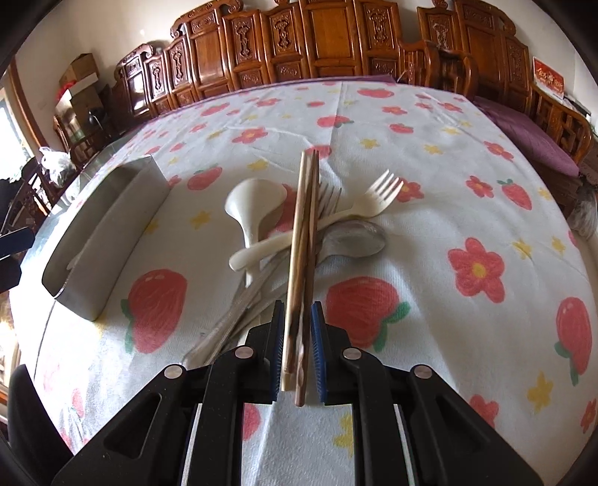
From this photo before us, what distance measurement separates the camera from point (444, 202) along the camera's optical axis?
174mm

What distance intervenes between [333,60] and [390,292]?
118.2 centimetres

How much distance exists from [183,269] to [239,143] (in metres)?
0.210

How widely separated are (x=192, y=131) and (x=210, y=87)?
101.6 cm

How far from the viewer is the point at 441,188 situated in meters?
0.184

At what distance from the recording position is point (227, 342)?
0.134 metres

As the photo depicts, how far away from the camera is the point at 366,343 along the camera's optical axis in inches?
4.83

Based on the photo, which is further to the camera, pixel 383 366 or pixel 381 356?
pixel 381 356

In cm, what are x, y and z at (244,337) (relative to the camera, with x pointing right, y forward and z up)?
(-3.4, 13.5, -5.3)

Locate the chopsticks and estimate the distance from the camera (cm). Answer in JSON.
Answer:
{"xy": [304, 224], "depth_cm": 16.0}

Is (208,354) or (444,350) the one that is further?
(208,354)

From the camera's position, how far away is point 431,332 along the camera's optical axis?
117 millimetres

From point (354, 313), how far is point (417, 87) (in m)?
0.567

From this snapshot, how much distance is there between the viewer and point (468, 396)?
0.285 feet

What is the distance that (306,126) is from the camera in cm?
29.5

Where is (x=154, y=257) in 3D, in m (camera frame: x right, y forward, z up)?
(-0.140, 0.194, -0.005)

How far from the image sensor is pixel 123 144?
22.04 inches

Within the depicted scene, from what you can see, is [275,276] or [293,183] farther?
[293,183]
